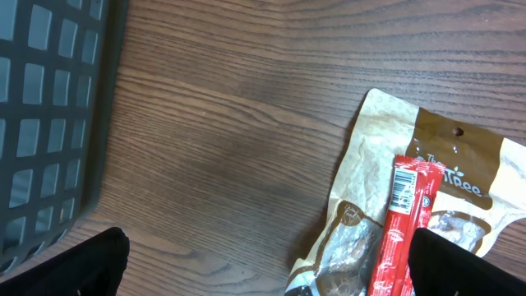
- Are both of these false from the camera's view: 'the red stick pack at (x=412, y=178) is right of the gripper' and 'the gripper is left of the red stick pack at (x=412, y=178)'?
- no
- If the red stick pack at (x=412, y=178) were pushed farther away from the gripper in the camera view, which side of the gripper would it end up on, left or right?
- right
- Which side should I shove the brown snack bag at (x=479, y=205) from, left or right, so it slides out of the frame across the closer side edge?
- left
